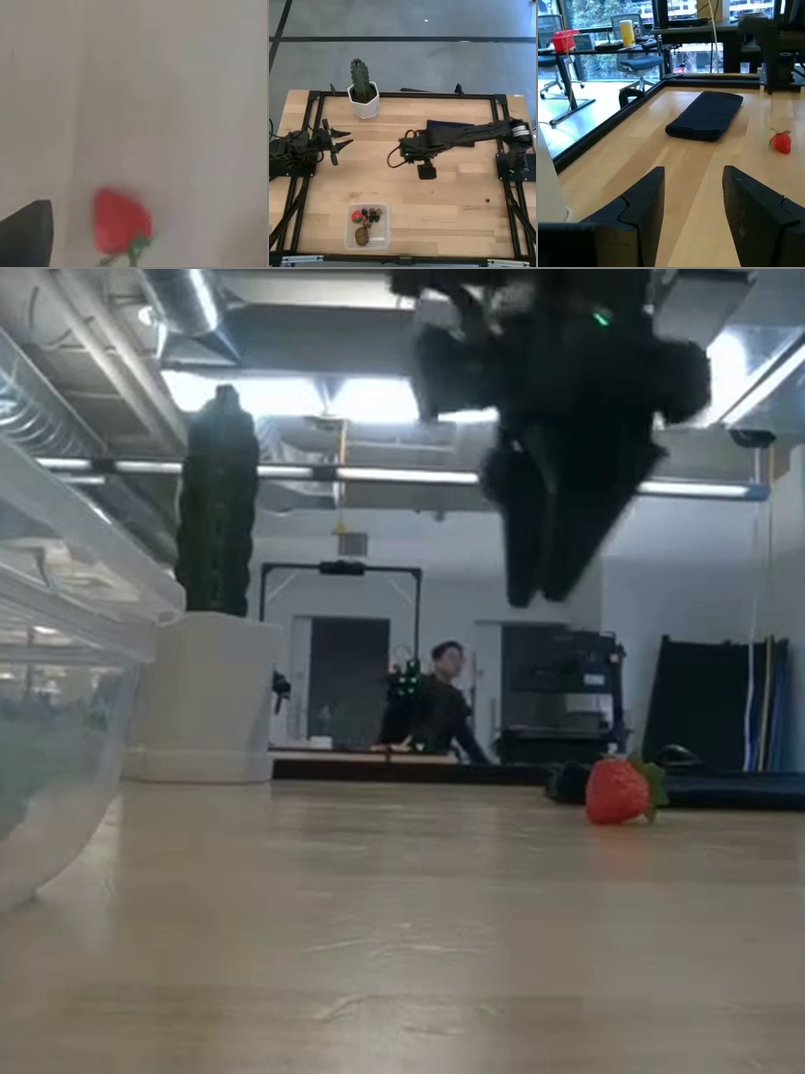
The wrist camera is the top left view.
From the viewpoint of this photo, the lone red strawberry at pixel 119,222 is 19.6 centimetres away.
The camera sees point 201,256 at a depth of 23.1 centimetres.
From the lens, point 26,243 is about 7.9 centimetres away.
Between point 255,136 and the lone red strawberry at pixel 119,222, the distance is 9.2 centimetres.
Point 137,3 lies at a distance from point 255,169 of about 11.2 centimetres.
